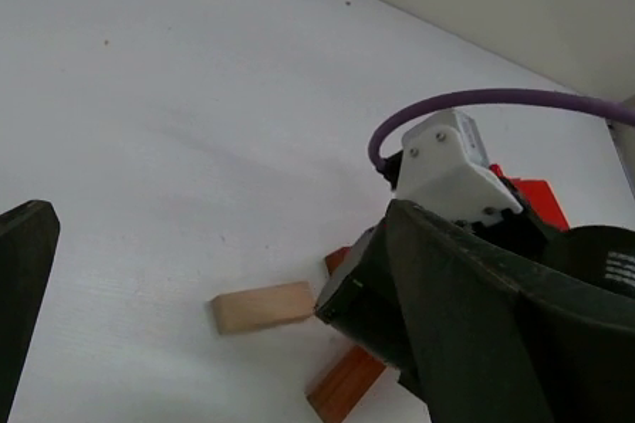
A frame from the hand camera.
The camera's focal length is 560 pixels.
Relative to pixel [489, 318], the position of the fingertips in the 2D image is higher.
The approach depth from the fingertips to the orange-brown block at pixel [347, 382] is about 55 mm.
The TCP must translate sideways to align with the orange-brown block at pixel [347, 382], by 94 mm right.
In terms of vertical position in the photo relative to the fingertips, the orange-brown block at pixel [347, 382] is further down.
